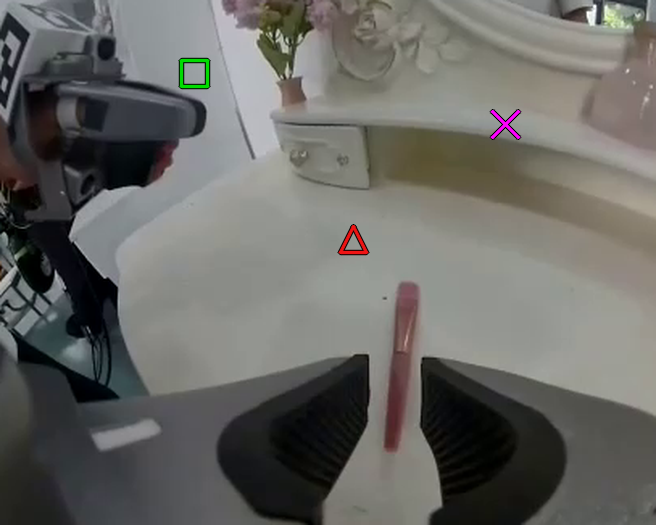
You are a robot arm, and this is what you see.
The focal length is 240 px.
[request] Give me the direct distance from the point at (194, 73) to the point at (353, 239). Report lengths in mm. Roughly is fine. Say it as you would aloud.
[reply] seven hundred seventy millimetres
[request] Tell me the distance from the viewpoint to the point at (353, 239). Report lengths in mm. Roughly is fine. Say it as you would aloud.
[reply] two hundred twenty-five millimetres
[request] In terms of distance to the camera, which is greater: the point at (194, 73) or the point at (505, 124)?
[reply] the point at (194, 73)
